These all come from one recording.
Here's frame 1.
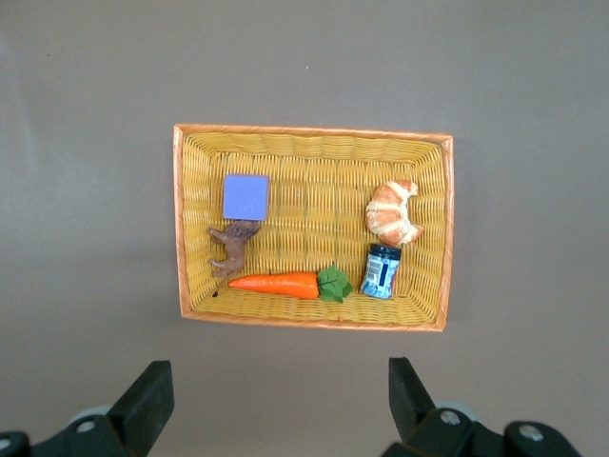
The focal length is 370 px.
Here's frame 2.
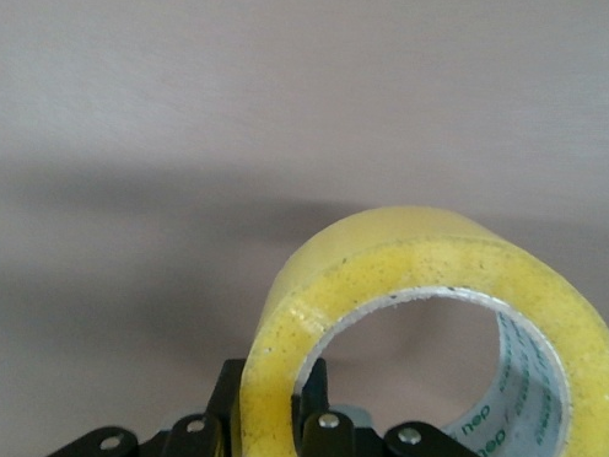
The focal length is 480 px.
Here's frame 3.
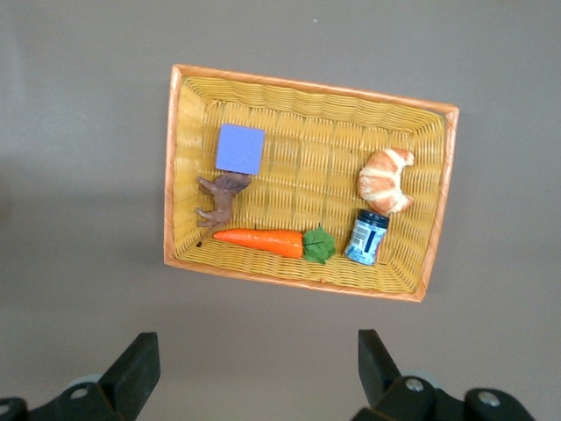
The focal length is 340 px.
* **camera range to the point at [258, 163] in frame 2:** 28.7cm
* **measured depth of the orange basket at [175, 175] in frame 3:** 48.0cm
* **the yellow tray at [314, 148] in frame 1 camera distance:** 54.4cm
